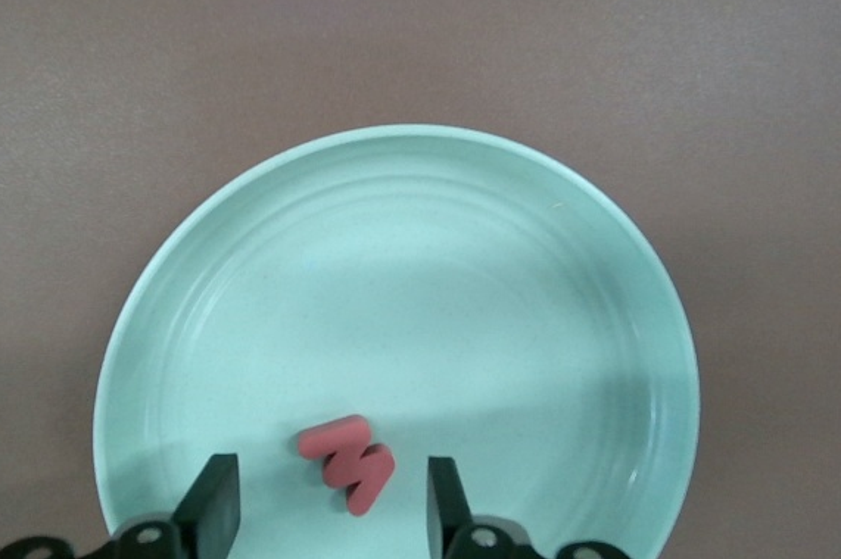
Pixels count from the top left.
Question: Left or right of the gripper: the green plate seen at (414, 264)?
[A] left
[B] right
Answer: B

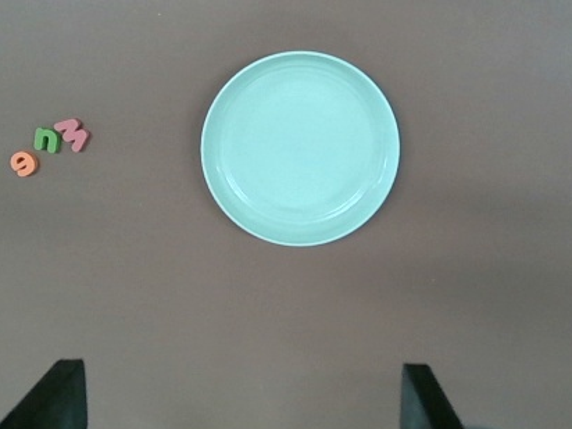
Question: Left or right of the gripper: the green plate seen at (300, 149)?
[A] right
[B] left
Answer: A

